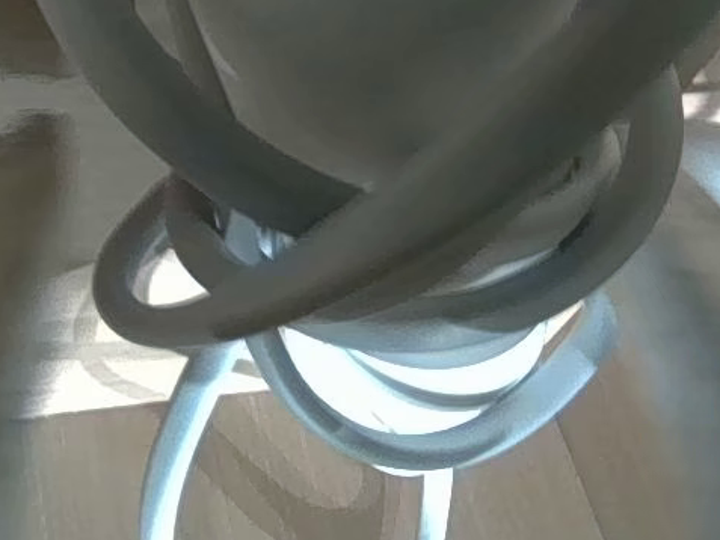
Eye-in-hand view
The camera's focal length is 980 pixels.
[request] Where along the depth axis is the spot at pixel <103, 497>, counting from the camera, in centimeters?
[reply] Around 20.0 centimeters
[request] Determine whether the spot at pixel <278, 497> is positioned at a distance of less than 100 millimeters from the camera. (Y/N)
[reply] N
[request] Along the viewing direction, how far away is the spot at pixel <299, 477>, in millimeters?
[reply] Around 211 millimeters
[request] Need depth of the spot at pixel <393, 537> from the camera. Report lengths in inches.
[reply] Around 8.3 inches
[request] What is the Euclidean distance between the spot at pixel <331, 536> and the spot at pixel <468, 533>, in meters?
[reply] Around 0.030 meters
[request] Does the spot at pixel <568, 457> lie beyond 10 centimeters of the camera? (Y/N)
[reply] Y
